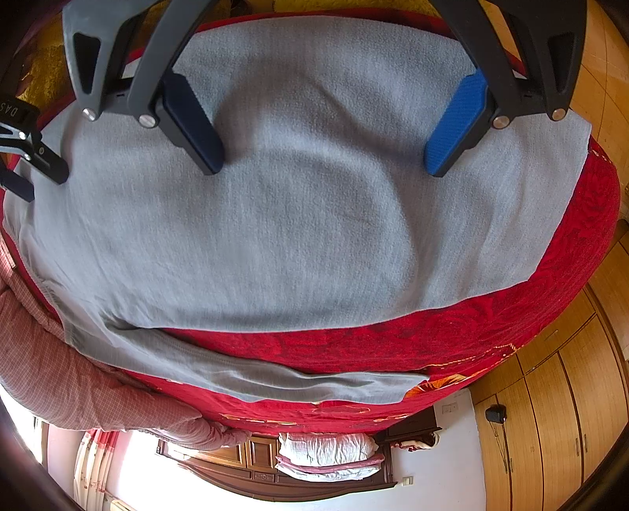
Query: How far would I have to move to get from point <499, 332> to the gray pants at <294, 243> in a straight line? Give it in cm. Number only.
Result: 25.3
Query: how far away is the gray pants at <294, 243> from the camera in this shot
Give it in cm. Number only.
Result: 11.9
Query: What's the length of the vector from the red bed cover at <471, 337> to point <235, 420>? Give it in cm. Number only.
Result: 104.5
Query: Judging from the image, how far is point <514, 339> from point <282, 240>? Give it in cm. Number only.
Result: 36.0
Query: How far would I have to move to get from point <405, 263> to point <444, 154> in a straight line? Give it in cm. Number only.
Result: 6.1
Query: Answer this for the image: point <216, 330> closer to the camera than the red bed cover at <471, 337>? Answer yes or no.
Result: yes
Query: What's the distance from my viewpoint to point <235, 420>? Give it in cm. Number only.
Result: 78.4
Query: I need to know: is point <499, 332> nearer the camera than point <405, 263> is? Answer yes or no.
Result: no
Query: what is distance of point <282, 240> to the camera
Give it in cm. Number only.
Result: 11.8
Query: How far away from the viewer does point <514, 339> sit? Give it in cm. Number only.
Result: 25.1
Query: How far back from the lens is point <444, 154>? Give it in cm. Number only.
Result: 8.1
